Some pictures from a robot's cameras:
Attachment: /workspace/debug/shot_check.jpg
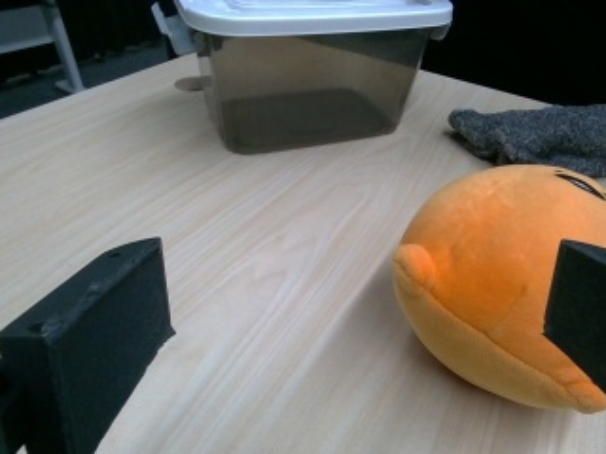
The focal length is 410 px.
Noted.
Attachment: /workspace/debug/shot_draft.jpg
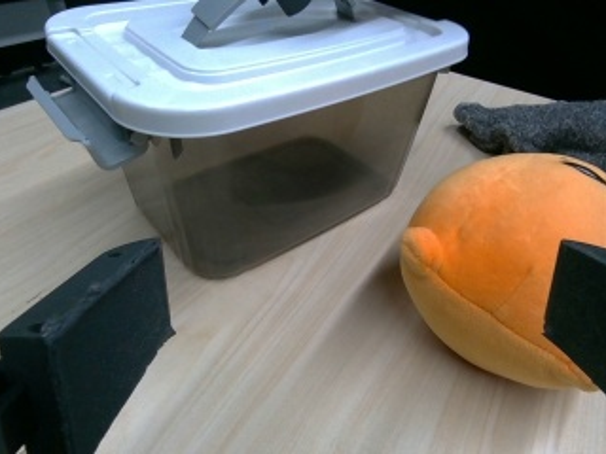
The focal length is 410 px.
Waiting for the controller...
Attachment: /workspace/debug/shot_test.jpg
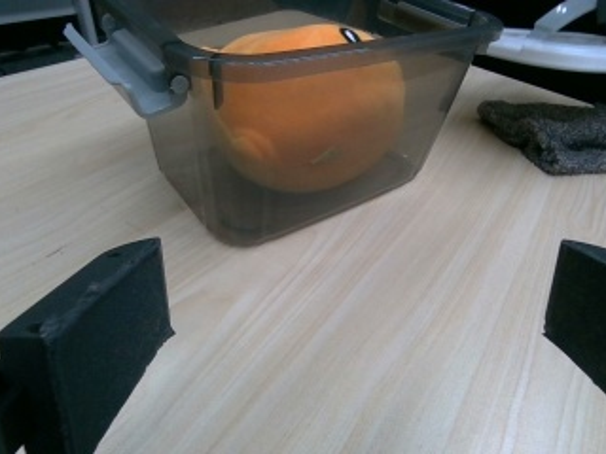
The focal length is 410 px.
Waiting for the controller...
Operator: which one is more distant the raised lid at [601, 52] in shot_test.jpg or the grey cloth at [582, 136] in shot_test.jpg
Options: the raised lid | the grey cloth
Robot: the grey cloth
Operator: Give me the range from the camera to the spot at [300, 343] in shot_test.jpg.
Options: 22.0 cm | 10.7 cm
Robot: 22.0 cm
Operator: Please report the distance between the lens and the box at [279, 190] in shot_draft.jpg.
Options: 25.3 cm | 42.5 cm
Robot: 25.3 cm
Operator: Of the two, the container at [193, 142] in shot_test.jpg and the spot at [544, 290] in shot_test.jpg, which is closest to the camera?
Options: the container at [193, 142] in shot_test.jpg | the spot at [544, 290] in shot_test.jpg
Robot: the container at [193, 142] in shot_test.jpg
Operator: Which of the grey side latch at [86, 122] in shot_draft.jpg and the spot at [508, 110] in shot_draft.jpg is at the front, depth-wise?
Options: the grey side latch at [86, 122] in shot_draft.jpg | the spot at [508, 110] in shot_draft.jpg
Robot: the grey side latch at [86, 122] in shot_draft.jpg
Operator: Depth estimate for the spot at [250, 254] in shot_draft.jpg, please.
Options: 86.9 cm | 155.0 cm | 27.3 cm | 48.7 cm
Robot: 27.3 cm
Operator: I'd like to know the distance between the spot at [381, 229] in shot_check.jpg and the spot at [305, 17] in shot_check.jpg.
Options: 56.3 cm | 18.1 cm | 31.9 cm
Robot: 18.1 cm
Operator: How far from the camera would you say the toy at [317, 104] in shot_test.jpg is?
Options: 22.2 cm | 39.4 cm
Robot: 22.2 cm
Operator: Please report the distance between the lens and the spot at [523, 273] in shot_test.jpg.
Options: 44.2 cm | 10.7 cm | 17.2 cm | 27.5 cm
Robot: 27.5 cm
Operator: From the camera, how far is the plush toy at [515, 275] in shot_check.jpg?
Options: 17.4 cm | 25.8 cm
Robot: 17.4 cm
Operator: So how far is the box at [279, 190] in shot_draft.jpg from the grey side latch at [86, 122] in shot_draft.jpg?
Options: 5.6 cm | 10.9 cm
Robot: 10.9 cm
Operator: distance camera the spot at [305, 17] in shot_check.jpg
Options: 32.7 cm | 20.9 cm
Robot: 32.7 cm
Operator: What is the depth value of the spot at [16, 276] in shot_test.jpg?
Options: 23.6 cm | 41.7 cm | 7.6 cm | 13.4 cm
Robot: 23.6 cm
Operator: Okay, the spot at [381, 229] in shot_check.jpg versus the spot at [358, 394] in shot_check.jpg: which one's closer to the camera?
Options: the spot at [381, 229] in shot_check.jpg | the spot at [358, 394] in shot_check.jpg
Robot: the spot at [358, 394] in shot_check.jpg
